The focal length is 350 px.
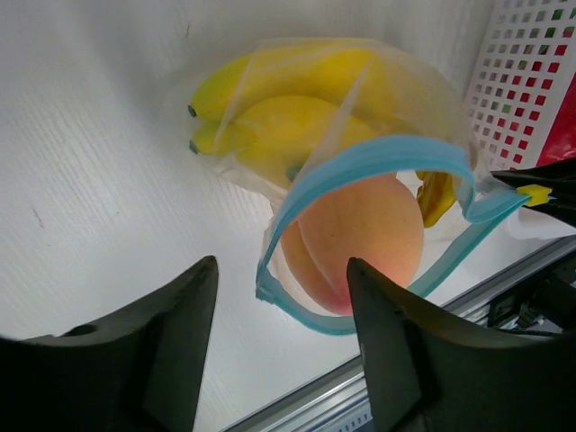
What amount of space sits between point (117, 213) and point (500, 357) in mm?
252

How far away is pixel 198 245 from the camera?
28.4cm

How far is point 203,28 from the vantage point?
217mm

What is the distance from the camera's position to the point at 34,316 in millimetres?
256

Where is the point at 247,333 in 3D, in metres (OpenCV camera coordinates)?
(-0.042, 0.115, 0.352)

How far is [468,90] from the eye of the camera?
31.6 cm

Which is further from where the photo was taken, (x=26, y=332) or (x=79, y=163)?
(x=26, y=332)

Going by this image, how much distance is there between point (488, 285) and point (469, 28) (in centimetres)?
35.9

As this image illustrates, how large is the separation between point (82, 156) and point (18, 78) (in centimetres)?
5.1

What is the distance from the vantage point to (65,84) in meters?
0.20

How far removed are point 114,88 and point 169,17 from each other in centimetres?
5.4

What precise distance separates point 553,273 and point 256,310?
1.618 feet

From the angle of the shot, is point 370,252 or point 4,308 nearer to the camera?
point 370,252

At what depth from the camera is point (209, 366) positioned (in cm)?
35.1

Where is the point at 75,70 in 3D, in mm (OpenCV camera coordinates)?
(-124, -86, 201)

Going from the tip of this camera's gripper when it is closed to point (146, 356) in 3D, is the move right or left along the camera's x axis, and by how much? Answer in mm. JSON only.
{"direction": "left", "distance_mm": 27}

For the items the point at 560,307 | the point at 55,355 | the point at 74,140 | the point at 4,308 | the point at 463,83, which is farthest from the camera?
the point at 560,307

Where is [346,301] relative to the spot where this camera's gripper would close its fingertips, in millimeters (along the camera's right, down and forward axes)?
(31, 23, 30)

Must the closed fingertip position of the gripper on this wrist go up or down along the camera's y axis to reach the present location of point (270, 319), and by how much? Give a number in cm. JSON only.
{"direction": "down", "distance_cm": 8.2}

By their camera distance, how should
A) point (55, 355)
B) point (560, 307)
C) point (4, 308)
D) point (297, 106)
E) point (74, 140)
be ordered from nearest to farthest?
point (55, 355), point (297, 106), point (74, 140), point (4, 308), point (560, 307)

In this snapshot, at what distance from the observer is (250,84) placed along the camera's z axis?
0.648 feet

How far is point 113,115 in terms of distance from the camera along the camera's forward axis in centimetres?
21.9

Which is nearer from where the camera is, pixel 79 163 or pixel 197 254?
pixel 79 163

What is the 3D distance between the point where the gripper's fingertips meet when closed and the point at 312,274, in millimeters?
36

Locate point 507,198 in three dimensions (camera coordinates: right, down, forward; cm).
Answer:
(11.6, -1.1, 18.5)

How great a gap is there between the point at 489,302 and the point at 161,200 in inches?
19.44

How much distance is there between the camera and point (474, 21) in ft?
0.96
